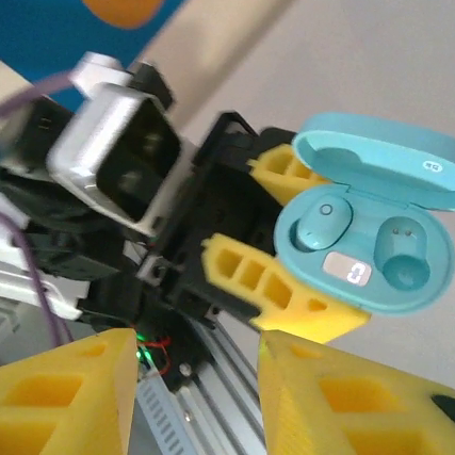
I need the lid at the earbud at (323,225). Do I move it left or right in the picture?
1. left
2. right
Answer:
1.
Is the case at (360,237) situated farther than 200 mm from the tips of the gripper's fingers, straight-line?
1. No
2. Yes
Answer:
1.
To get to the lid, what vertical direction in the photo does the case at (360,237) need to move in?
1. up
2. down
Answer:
1.
